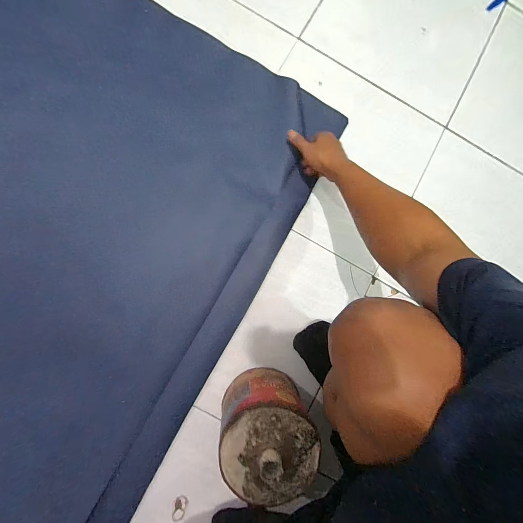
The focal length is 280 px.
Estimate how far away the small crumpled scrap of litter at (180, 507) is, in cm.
52.3
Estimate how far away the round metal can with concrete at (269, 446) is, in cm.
45.6
